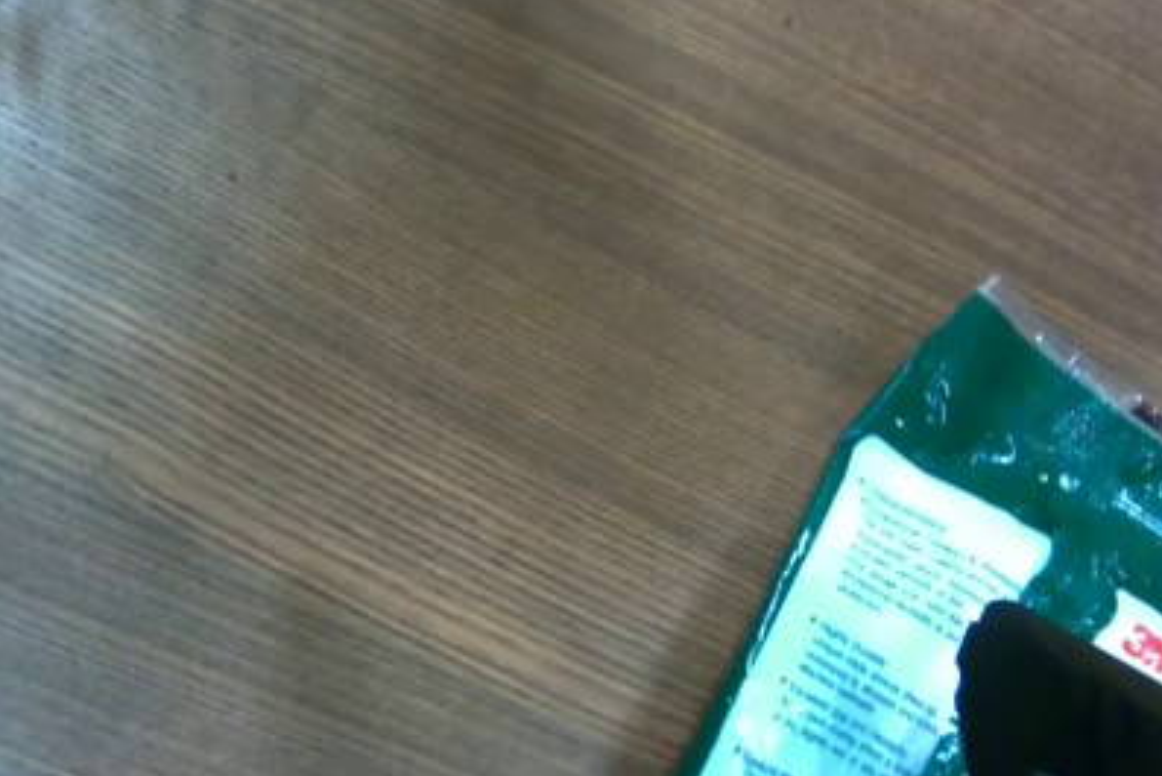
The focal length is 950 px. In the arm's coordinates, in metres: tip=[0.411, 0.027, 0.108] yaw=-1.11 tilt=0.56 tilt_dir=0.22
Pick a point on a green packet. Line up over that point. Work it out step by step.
Green packet: pixel (1020, 487)
Spot straight below the gripper: (382, 521)
Offset right in the image ≈ 0.152 m
Offset up in the image ≈ 0.008 m
Image right, in the arm's axes = (cos(yaw), sin(yaw)) = (cos(-1.11), sin(-1.11)) = (0.445, -0.896)
Image up, in the arm's axes = (-sin(yaw), cos(yaw)) = (0.896, 0.445)
Move = offset right × image right + offset up × image up = 0.152 × (0.445, -0.896) + 0.008 × (0.896, 0.445) = (0.075, -0.133) m
Target = tip + move = (0.411, 0.027) + (0.075, -0.133) = (0.486, -0.106) m
Length of the move = √(0.075² + (-0.133)²) = 0.153 m
Lined up to begin with (within 0.02 m)? 0.153 ≥ 0.02, so no
